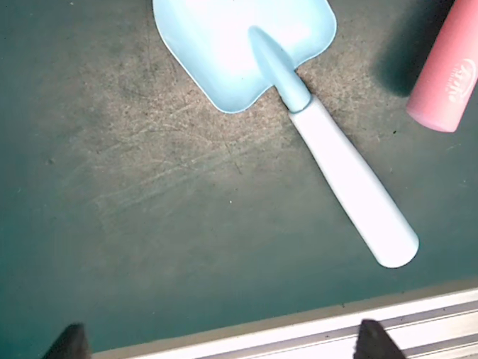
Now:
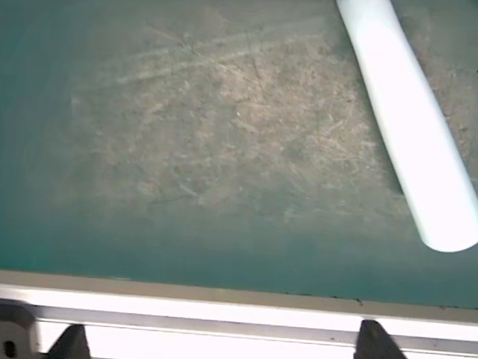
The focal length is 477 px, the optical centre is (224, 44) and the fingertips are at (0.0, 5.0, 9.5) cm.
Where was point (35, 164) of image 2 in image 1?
[80, 276]
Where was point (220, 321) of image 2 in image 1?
[239, 350]
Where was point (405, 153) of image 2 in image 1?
[354, 207]
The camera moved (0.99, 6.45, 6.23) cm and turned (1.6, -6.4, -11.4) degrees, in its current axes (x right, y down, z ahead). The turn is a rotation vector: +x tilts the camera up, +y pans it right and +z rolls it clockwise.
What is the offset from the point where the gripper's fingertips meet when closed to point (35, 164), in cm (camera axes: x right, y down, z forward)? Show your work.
In image 1: (80, 276)
Lens distortion: small, but non-square pixels can throw off triangulation
Estimated depth ≈ 21.5 cm
Right of the camera ≈ -8.5 cm
Down from the camera ≈ 5.0 cm
From the fingertips = (right, down, depth) - fingertips = (-8.5, 5.0, 21.5) - (0.0, 5.0, 9.5) = (-8.5, 0.0, 12.0) cm
Between the fingers? no
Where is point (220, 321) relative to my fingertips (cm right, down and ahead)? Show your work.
In image 1: (239, 350)
Lens distortion: small, but non-square pixels can throw off triangulation
Estimated depth ≈ 24.3 cm
Right of the camera ≈ -0.2 cm
Down from the camera ≈ 13.2 cm
From the fingertips = (right, down, depth) - fingertips = (-0.2, 13.2, 24.3) - (0.0, 5.0, 9.5) = (-0.2, 8.2, 14.8) cm
Between the fingers? no
